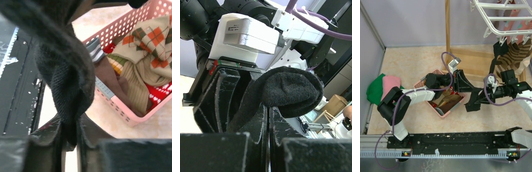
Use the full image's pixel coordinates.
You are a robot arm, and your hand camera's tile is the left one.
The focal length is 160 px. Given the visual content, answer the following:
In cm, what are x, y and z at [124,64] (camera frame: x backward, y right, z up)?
(-36.0, 8.7, 4.9)

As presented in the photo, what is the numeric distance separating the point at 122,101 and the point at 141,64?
0.12 m

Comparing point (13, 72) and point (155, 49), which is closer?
point (155, 49)

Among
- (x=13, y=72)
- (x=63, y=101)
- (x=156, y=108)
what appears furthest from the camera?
(x=13, y=72)

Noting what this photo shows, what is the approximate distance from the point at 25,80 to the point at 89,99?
0.34m

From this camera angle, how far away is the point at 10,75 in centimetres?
40.5

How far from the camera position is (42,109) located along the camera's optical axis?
36.1 cm

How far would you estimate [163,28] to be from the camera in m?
0.34

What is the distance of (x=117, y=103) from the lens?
272 millimetres

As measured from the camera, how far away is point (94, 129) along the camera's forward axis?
89 mm

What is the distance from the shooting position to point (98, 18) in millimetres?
501

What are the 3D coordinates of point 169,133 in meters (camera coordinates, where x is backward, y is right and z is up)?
(-0.326, 0.170, -0.096)

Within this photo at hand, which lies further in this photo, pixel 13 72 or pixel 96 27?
pixel 96 27

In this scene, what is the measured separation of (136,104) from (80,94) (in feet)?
0.84

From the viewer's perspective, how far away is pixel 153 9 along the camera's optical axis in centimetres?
43.0

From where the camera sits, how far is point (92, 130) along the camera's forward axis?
0.09 metres

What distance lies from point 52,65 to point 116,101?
0.20 meters
